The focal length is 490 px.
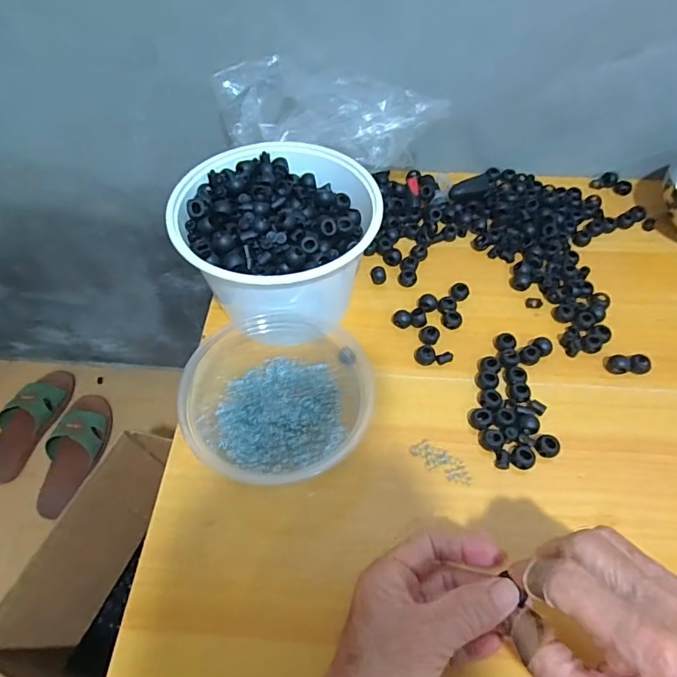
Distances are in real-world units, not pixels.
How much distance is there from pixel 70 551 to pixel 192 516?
1.231ft

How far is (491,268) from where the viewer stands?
0.503 metres

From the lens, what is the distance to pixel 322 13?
47.2 centimetres

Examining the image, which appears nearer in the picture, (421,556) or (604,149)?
(421,556)

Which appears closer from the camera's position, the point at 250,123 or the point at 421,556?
the point at 421,556

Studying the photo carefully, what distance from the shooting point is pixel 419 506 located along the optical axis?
0.362 meters

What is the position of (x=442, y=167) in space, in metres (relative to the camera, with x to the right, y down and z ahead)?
(0.124, -0.205, 0.584)

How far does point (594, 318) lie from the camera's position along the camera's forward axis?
0.453 metres

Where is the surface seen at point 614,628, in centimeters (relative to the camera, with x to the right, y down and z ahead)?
(12.1, 12.7, 21.4)

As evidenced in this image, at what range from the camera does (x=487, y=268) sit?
503 millimetres

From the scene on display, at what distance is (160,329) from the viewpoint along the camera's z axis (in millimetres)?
878

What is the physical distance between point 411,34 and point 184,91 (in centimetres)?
25.9

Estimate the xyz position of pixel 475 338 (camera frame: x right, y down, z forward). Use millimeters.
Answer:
(126, 0, 452)

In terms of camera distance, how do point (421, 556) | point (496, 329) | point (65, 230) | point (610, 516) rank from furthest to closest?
point (65, 230) > point (496, 329) > point (610, 516) > point (421, 556)

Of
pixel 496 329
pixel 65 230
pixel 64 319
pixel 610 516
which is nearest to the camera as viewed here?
pixel 610 516

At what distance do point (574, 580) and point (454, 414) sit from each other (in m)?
0.186

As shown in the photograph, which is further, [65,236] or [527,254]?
[65,236]

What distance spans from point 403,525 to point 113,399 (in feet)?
2.701

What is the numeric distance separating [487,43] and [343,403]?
1.286 feet

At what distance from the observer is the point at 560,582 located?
0.764ft

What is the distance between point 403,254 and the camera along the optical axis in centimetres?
51.4

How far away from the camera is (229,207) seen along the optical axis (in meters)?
0.404

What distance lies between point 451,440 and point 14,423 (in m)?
0.855
